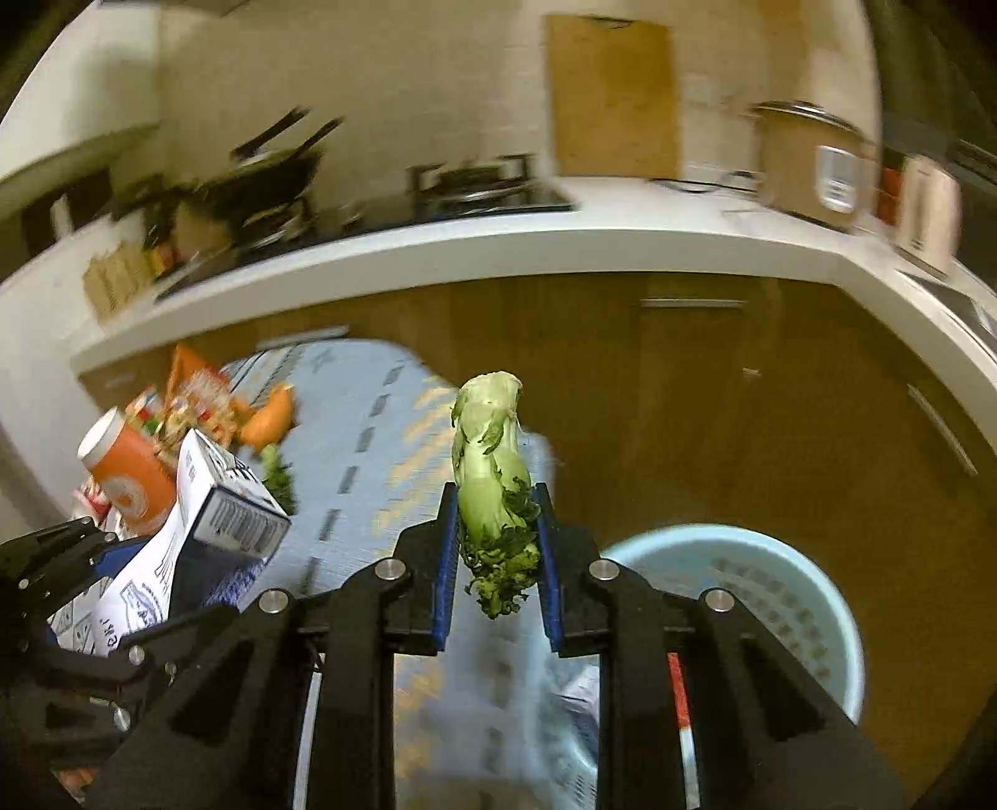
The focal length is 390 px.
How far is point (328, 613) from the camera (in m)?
0.069
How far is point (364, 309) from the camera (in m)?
0.435
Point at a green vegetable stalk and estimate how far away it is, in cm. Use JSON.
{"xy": [500, 552], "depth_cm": 10.2}
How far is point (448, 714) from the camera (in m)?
0.145
